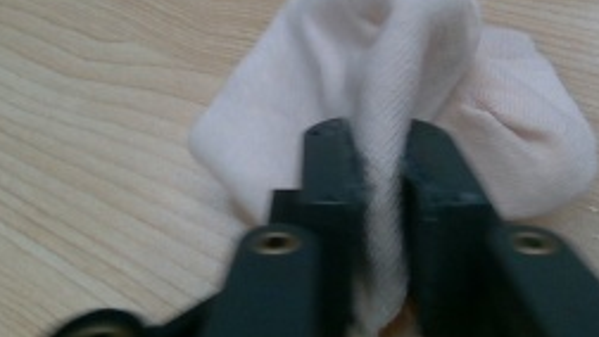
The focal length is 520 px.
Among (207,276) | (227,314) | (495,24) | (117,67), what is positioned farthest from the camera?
(117,67)

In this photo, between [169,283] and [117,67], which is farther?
[117,67]

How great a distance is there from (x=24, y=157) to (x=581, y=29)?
0.618ft

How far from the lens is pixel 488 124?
0.337ft

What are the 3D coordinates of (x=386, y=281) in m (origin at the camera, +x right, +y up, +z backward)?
(0.014, -0.018, -0.084)

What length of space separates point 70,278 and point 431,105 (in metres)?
0.113

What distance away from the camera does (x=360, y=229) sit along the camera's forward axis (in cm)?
7.6

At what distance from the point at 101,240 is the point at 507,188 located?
0.376 feet

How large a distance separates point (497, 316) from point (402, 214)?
0.92 inches

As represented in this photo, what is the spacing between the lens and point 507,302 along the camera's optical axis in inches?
2.48

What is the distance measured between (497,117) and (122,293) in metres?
0.108

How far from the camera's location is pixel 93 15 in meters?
0.210

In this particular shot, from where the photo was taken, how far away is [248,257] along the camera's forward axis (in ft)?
0.224

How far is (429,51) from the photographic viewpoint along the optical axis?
0.095m

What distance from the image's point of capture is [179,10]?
0.201 meters

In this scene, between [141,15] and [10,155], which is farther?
[141,15]

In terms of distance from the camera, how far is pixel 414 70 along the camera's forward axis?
0.299 feet

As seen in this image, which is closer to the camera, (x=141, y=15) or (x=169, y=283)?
(x=169, y=283)

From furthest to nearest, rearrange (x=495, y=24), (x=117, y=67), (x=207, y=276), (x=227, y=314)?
1. (x=117, y=67)
2. (x=495, y=24)
3. (x=207, y=276)
4. (x=227, y=314)

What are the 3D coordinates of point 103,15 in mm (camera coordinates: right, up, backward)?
(-78, 62, -209)

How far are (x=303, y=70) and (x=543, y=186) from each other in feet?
0.181

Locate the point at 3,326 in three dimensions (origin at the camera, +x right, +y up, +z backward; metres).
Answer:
(-0.081, -0.043, -0.150)

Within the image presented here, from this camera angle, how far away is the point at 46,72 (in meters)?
0.198
